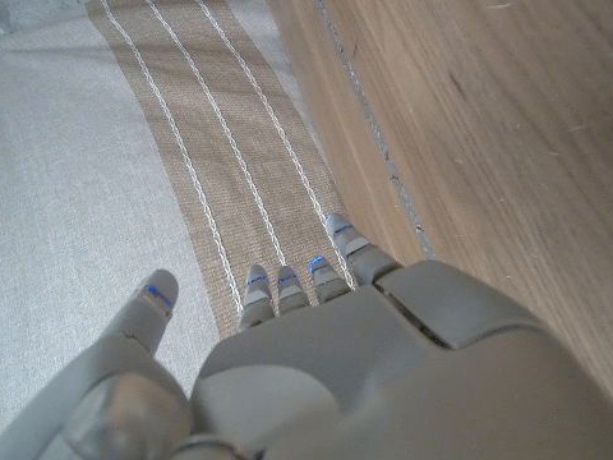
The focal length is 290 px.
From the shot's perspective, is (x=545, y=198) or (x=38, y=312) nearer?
(x=545, y=198)

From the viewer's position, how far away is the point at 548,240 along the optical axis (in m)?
0.169

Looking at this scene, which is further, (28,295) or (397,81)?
(28,295)

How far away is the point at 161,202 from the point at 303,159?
1.038ft

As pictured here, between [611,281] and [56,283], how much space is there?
0.773 metres

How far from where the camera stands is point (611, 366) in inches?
6.15

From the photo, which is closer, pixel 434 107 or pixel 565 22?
pixel 565 22

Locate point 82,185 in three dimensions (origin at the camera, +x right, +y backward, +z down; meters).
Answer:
(-0.506, -0.611, -0.091)

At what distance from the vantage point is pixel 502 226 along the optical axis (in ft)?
0.651

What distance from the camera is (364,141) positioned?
37.9 centimetres

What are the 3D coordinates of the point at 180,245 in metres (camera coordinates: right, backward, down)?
(-0.258, -0.567, 0.030)

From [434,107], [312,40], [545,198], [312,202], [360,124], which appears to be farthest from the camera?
[312,202]

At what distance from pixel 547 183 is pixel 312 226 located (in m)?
0.434

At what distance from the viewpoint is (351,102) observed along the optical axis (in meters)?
0.385

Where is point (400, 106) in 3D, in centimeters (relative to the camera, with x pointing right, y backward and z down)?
(8.6, -27.3, -10.4)

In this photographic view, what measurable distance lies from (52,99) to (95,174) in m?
0.254

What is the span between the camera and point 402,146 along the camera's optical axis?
0.291 m

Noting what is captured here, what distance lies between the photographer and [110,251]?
56.7cm

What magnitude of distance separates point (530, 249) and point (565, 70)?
0.091 metres

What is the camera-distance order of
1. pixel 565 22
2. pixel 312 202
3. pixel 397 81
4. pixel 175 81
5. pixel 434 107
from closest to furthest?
pixel 565 22
pixel 434 107
pixel 397 81
pixel 312 202
pixel 175 81

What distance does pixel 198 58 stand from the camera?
0.701 meters

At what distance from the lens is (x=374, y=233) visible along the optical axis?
451 millimetres

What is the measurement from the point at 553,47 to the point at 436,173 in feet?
0.386
